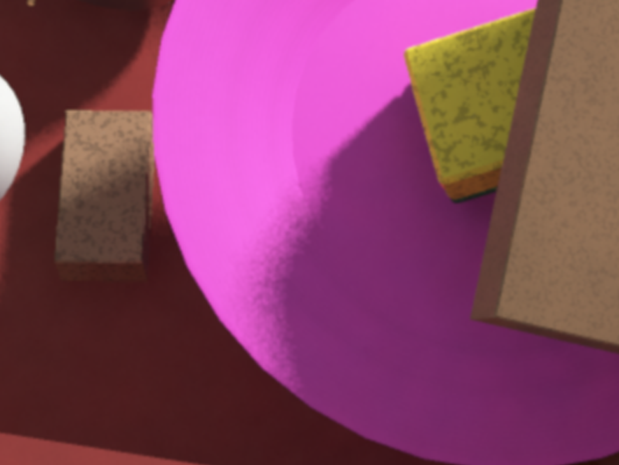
* **range to the spot at pixel (567,185):** 81.0 centimetres
* **the spot at pixel (483,374) depth from viewpoint:** 87.9 centimetres
* **depth reading for the spot at pixel (284,28):** 90.4 centimetres
